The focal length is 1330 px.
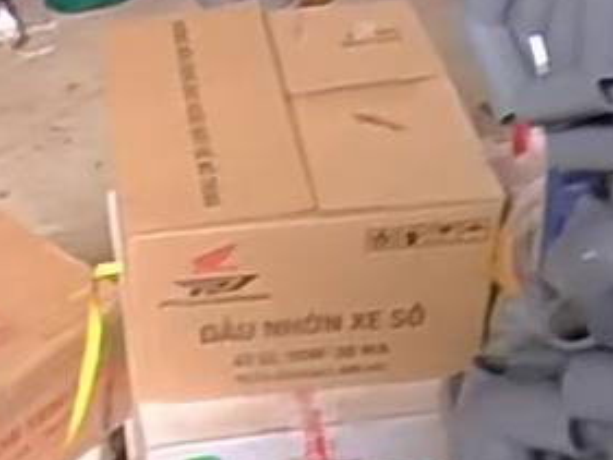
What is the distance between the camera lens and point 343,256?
1324 mm

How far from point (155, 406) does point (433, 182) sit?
37.8cm

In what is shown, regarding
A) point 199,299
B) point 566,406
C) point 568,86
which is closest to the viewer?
point 566,406

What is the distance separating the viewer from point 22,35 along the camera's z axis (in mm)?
2853

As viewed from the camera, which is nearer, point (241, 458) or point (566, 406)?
point (566, 406)

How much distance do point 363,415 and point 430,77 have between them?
37.2 centimetres

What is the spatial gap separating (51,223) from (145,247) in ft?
3.619

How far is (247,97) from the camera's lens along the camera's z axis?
1.476 meters

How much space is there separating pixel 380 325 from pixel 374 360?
4.8 cm

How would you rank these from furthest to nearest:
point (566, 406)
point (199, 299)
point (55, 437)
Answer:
point (55, 437) → point (199, 299) → point (566, 406)

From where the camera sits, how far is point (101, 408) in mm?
1635

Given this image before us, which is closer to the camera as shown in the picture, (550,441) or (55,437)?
(550,441)

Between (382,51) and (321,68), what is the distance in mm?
74

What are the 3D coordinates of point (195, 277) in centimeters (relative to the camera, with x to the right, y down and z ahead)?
(-11.0, 4.8, 131.4)

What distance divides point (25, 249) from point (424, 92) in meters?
0.517

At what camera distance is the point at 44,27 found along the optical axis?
287.2 cm

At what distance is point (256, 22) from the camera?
5.036ft

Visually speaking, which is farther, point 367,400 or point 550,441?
point 367,400

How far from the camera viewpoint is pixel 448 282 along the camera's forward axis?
137.0 centimetres

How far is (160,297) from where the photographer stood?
4.338ft

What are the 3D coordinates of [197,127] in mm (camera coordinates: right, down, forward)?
(-114, -107, 1387)

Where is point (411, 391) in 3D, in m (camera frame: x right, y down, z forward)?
(0.110, 0.172, 1.437)

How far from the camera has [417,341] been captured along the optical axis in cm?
141.7
